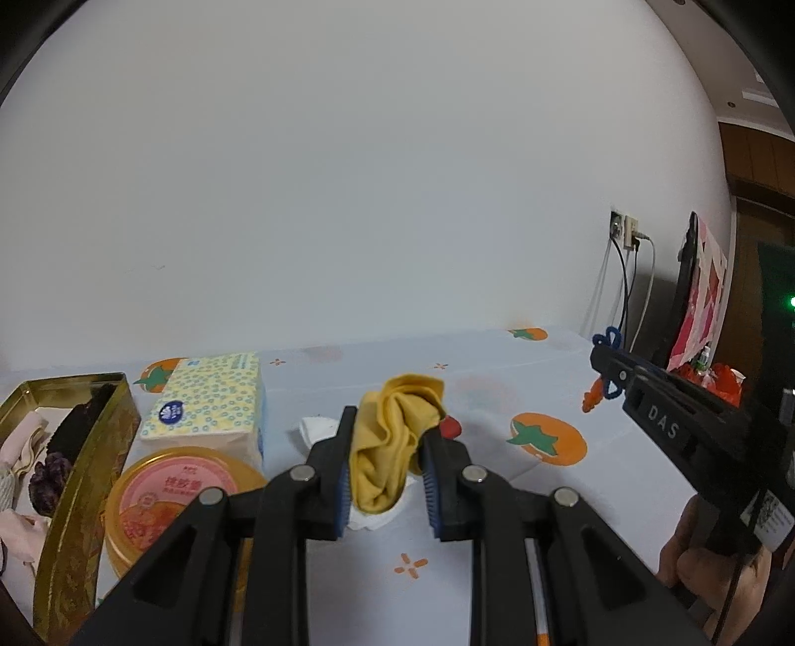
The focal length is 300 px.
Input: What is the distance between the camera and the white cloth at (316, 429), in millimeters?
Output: 226
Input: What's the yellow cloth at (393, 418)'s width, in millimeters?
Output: 22
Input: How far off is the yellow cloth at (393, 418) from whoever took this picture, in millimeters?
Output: 100
